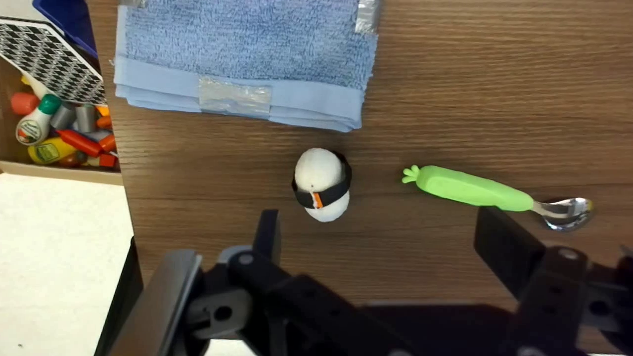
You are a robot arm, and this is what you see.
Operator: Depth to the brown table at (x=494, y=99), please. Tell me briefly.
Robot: Somewhere near 0.249 m.
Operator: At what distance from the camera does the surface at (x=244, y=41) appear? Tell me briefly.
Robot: 0.221 m, roughly.
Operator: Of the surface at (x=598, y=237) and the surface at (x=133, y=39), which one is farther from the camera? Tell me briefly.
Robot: The surface at (x=598, y=237) is more distant.
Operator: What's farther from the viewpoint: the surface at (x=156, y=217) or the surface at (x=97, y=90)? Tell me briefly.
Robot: My answer is the surface at (x=97, y=90).
